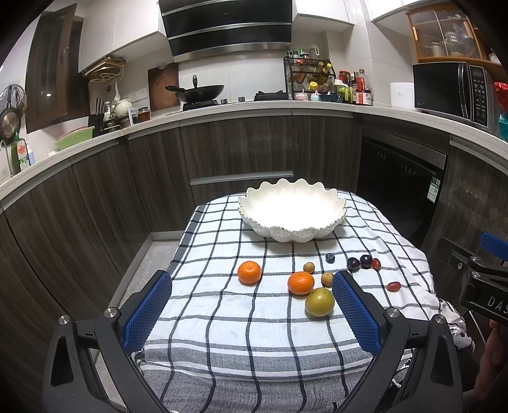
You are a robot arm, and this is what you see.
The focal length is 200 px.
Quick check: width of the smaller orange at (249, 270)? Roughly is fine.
4 centimetres

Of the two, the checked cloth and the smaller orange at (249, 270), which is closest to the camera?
The checked cloth

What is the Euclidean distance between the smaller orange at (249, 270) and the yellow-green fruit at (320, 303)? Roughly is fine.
14 centimetres

